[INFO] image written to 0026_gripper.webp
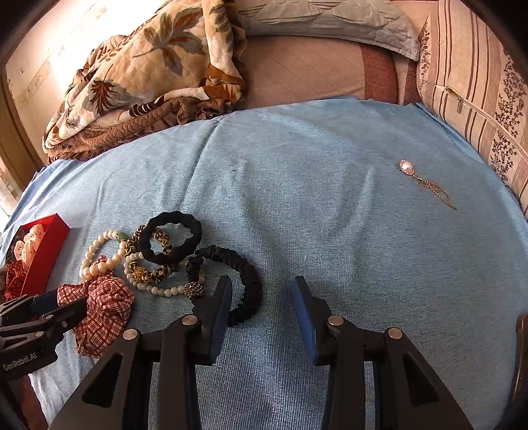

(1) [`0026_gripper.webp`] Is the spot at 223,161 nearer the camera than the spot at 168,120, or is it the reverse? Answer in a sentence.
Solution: The spot at 223,161 is closest.
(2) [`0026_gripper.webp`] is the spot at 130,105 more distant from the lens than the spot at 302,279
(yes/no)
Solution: Yes
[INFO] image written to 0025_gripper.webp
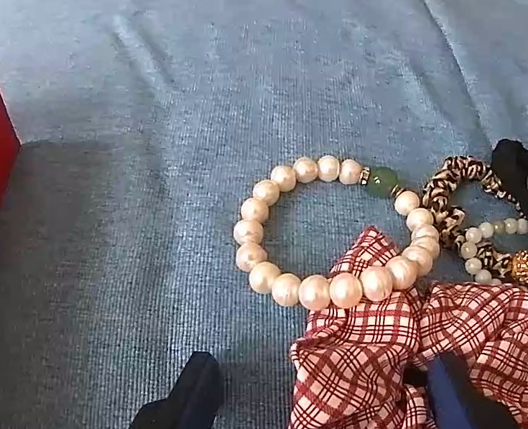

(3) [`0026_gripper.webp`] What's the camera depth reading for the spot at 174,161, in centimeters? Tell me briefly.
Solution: About 24.4cm from the camera.
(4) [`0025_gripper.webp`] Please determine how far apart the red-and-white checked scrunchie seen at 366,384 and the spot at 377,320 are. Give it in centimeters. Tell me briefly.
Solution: Around 2.0cm.
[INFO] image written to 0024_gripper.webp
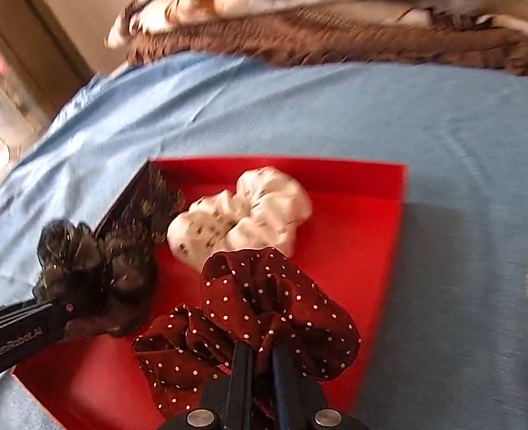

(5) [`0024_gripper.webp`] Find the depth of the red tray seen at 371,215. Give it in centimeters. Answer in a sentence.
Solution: I'd say 22.6cm.
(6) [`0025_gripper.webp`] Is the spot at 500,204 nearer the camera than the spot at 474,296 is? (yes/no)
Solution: No
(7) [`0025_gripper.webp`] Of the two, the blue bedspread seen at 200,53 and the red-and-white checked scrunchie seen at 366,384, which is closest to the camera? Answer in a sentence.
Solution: The red-and-white checked scrunchie is closer to the camera.
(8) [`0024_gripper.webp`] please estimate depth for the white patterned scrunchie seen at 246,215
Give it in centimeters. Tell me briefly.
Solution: Estimated at 22.5cm.
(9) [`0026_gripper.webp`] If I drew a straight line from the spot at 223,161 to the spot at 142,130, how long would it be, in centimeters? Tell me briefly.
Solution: Roughly 28.8cm in a straight line.
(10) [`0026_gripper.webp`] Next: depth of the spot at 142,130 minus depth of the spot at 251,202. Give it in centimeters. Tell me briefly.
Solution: Estimated 17.7cm.
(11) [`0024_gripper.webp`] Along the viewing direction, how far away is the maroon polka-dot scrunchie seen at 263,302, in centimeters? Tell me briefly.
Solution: Around 12.8cm.
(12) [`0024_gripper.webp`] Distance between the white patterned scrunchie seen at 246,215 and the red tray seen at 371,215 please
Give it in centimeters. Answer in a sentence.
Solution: It comes to 8.7cm.
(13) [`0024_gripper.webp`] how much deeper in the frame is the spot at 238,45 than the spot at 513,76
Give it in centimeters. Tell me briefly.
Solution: 17.5cm, approximately.
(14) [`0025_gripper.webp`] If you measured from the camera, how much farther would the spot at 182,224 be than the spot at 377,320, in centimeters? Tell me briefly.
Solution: 3.5cm, approximately.
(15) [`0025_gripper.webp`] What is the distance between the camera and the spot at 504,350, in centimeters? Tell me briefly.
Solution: Around 10.3cm.
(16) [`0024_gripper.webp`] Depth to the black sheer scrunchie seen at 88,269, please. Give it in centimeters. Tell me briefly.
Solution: About 19.3cm.
